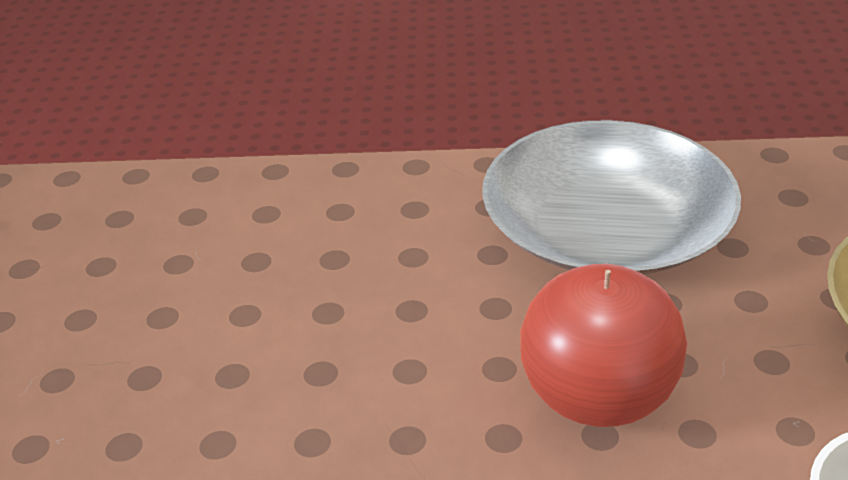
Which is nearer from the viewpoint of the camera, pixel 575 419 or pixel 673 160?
pixel 575 419

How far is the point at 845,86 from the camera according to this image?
80.19 inches

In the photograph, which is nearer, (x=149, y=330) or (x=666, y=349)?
(x=666, y=349)

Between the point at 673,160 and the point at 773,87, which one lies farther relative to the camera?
the point at 773,87

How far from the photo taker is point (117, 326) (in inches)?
24.83

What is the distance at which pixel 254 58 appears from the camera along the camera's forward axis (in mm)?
2237

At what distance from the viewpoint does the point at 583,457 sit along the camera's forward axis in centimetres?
53.7

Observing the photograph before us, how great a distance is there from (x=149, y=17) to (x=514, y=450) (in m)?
2.075

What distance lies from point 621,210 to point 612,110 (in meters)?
1.361

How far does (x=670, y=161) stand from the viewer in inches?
27.78

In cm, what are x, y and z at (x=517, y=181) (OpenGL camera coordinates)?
(6.1, 3.8, -69.9)

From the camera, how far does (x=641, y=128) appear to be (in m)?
0.717

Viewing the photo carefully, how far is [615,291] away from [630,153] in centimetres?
22.2

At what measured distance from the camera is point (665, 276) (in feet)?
2.105

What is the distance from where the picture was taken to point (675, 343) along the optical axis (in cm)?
51.7

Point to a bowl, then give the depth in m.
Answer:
(611, 196), 0.700 m

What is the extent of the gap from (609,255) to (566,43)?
163.4 cm

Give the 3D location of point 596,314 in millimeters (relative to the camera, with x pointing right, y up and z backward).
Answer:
(82, -36, -509)
